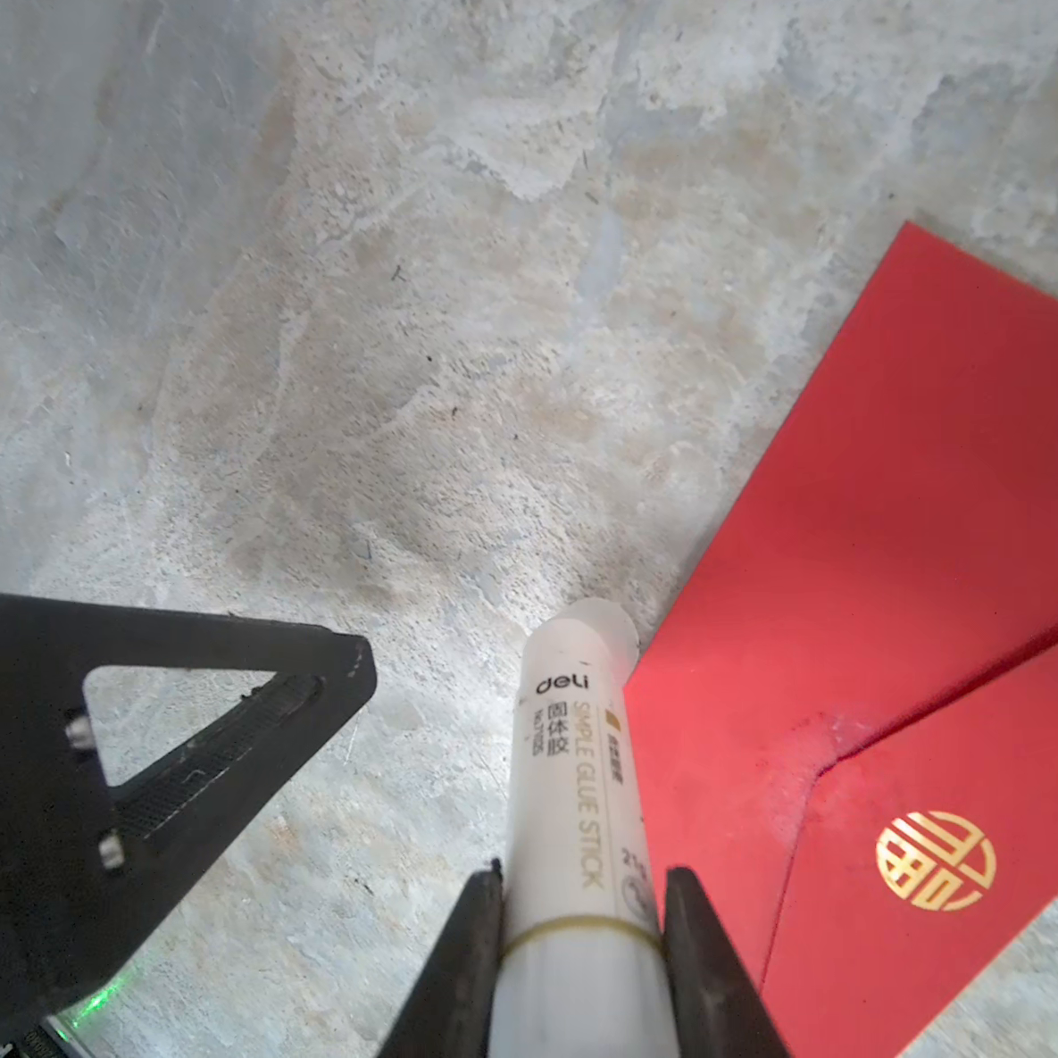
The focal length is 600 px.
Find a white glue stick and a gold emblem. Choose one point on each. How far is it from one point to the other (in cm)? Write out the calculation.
White glue stick: at (583, 981), depth: about 7.3 cm
Gold emblem: at (934, 847), depth: about 14.8 cm
Gap across the image: about 9.1 cm
Depth gap = 14.8 - 7.3 = 7.5 cm
Straight-line distance = sqrt(gap across the image^2 + depth gap^2) = sqrt(9.1^2 + 7.5^2) = 11.8 cm
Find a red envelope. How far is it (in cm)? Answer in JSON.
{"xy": [1029, 553], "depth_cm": 13.3}
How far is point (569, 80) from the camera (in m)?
0.153
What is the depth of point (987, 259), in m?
0.130
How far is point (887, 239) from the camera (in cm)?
13.6
